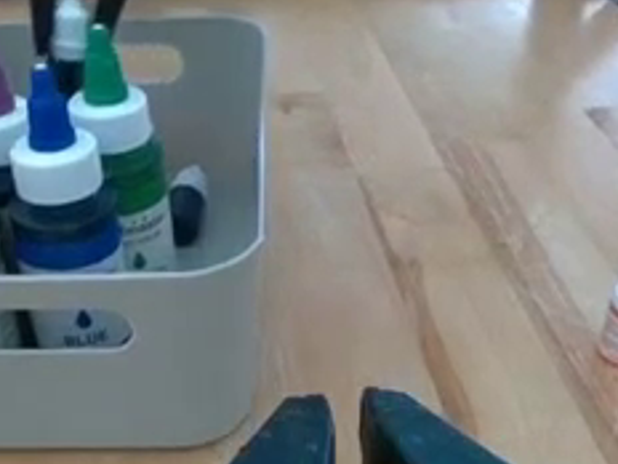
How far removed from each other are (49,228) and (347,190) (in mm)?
203

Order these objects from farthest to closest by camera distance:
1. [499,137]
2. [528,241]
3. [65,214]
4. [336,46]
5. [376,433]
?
[336,46]
[499,137]
[528,241]
[65,214]
[376,433]

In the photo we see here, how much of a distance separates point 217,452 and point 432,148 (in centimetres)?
24.1

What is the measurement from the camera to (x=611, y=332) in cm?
33.8

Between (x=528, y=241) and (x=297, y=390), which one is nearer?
(x=297, y=390)

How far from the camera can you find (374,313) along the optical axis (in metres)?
0.364

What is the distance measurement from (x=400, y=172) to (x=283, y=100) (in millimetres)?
106

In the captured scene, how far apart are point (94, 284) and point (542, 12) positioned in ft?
1.640

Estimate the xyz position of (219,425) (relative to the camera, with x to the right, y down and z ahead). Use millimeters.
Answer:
(-32, 67, 297)

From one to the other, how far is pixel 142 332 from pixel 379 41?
39.3 centimetres

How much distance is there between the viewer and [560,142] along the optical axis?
1.593ft

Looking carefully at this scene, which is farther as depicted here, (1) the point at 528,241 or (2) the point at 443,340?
(1) the point at 528,241

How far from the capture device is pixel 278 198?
43.7 centimetres

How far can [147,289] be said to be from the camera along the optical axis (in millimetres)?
251

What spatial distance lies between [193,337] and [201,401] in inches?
1.22

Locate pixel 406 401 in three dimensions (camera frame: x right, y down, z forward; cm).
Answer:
(1.1, 2.0, 10.2)

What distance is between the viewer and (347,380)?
33.2 cm

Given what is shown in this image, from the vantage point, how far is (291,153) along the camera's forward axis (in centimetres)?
47.5

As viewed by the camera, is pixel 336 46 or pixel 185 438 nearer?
pixel 185 438

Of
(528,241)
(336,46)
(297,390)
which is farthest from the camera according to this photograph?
(336,46)

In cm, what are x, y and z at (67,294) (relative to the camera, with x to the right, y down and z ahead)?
(-7.2, 1.9, 25.2)

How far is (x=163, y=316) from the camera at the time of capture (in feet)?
0.847

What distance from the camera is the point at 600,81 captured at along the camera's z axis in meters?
0.552
